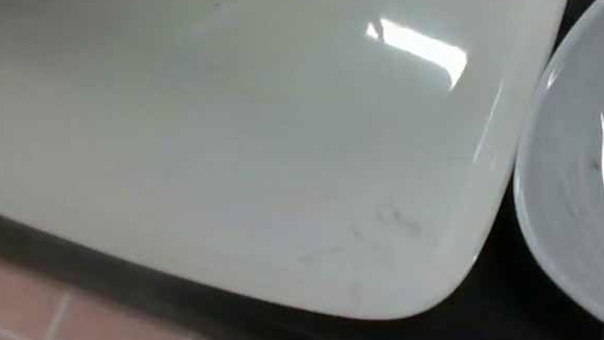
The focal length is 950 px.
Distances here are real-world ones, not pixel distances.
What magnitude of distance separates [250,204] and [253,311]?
0.038m

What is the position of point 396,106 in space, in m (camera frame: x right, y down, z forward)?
(0.035, -0.023, 0.347)

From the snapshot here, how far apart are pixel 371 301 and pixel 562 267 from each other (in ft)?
0.217

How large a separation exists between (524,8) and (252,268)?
5.38 inches

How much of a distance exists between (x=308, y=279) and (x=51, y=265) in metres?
0.095

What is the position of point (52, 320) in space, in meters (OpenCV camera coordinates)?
(-0.092, 0.055, 0.357)

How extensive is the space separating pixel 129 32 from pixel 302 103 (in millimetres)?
72

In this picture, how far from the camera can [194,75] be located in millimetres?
355

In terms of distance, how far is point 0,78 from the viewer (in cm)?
35.9

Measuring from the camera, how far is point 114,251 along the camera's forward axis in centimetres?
34.4

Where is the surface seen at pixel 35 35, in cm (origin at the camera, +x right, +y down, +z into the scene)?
(-10.1, -5.1, 36.1)

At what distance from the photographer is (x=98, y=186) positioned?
35.2 cm

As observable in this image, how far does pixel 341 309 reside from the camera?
327mm

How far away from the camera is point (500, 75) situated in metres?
0.343

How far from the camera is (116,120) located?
356mm

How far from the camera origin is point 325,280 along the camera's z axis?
0.337 meters

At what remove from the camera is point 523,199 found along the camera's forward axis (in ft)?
1.069

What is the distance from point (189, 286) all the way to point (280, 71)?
0.085 metres
